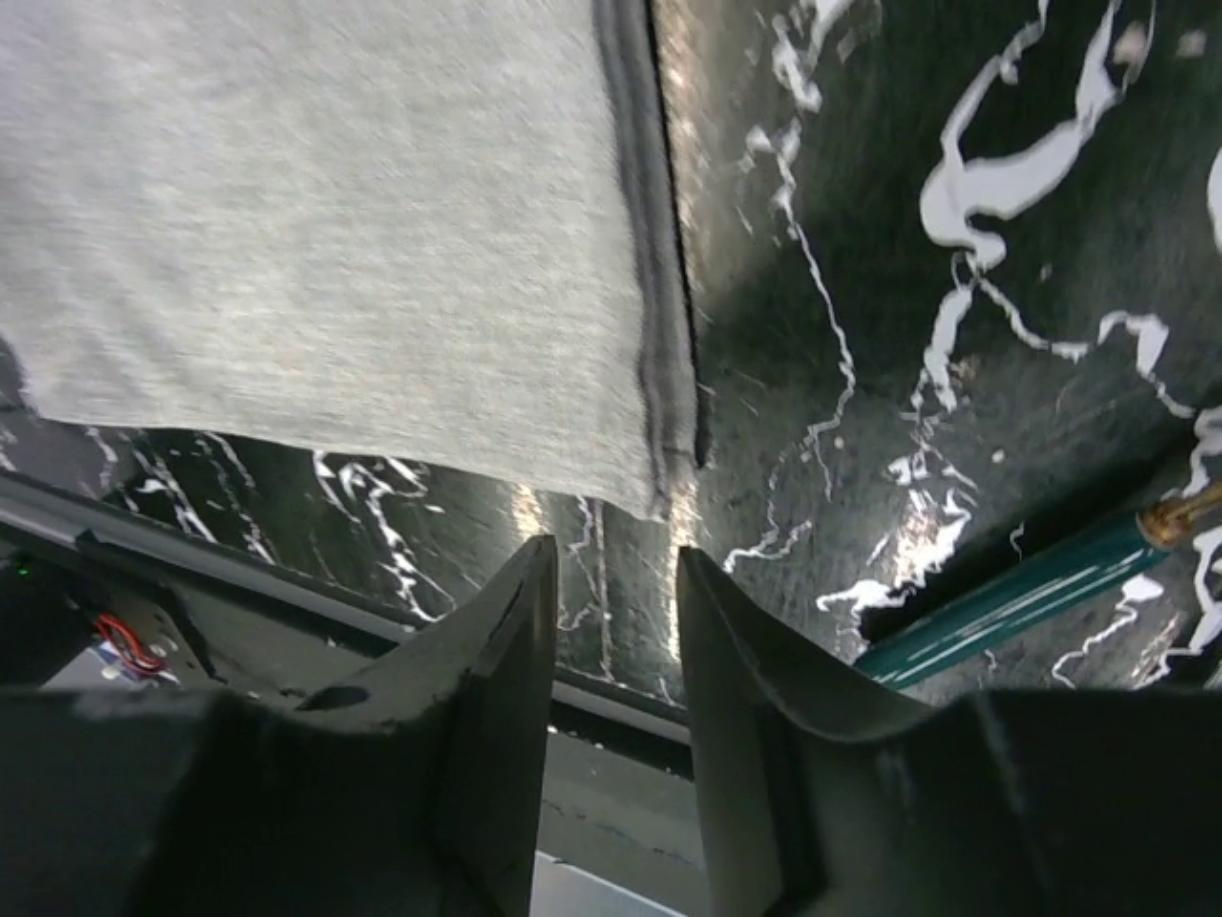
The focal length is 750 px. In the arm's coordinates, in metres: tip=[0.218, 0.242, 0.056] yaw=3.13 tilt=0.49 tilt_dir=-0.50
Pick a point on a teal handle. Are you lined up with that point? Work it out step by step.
Teal handle: pixel (1110, 553)
Where the gripper would land: (690, 445)
Offset right in the image ≈ 0.088 m
Offset up in the image ≈ 0.008 m, ignoring height (the point only appears below the landing spot because of the viewpoint)
Image right, in the arm's axes = (cos(yaw), sin(yaw)) = (cos(3.13), sin(3.13)) = (-1.000, 0.012)
Image up, in the arm's axes = (-sin(yaw), cos(yaw)) = (-0.012, -1.000)
Move = offset right × image right + offset up × image up = 0.088 × (-1.000, 0.012) + 0.008 × (-0.012, -1.000) = (-0.088, -0.007) m
New position = tip + move = (0.218, 0.242) + (-0.088, -0.007) = (0.130, 0.235) m
Length of the move = √((-0.088)² + (-0.007)²) = 0.088 m
Lined up (within 0.02 m)? 0.088 ≥ 0.02, so no
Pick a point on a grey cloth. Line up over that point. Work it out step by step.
Grey cloth: pixel (316, 224)
Where the gripper would land: (690, 445)
Offset right in the image ≈ -0.098 m
Offset up in the image ≈ 0.044 m
Image right, in the arm's axes = (cos(yaw), sin(yaw)) = (cos(3.13), sin(3.13)) = (-1.000, 0.012)
Image up, in the arm's axes = (-sin(yaw), cos(yaw)) = (-0.012, -1.000)
Move = offset right × image right + offset up × image up = -0.098 × (-1.000, 0.012) + 0.044 × (-0.012, -1.000) = (0.097, -0.045) m
New position = tip + move = (0.218, 0.242) + (0.097, -0.045) = (0.315, 0.197) m
Length of the move = √(0.097² + (-0.045)²) = 0.107 m
Lined up before the move (within 0.02 m)? 0.107 ≥ 0.02, so no
